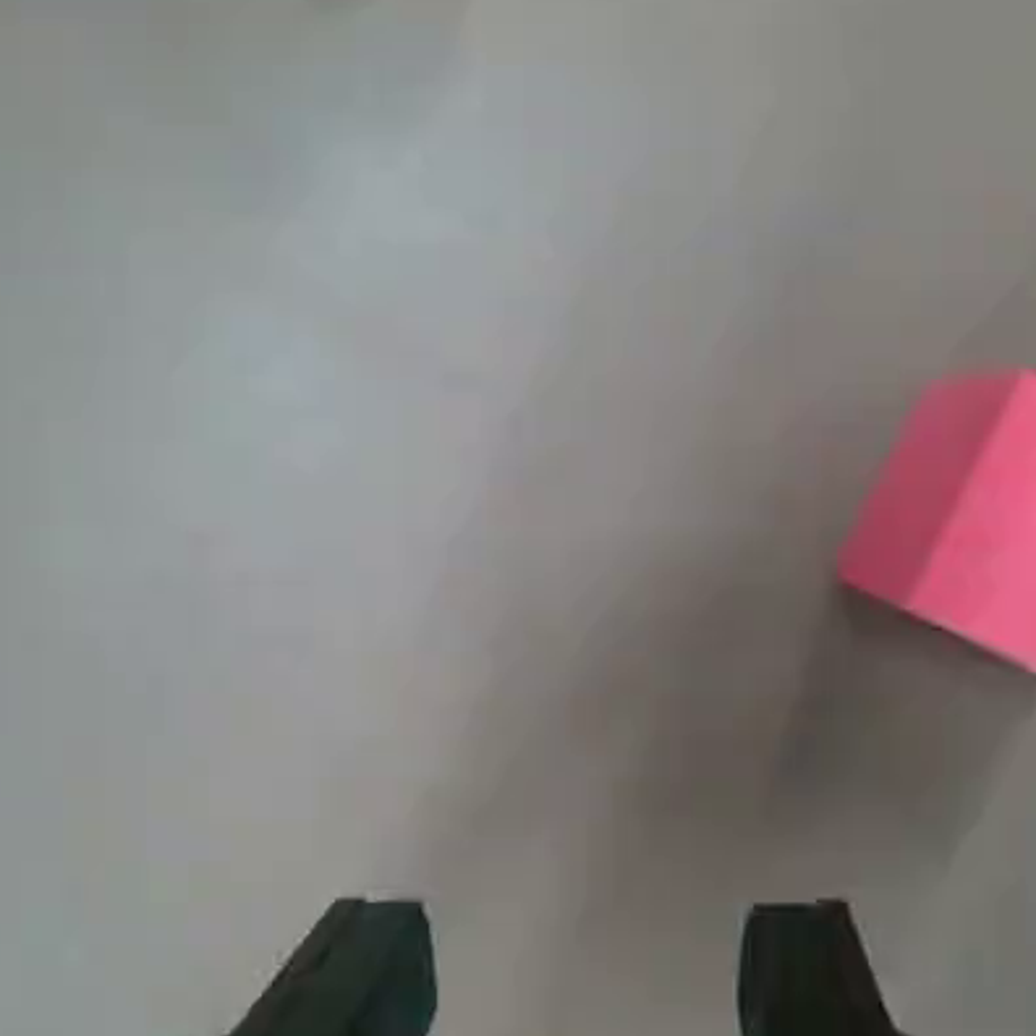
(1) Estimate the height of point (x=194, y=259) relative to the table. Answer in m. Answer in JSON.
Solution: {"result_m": 0.000}
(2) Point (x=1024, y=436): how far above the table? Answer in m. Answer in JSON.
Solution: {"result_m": 0.059}
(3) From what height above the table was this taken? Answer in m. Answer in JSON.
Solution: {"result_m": 0.274}
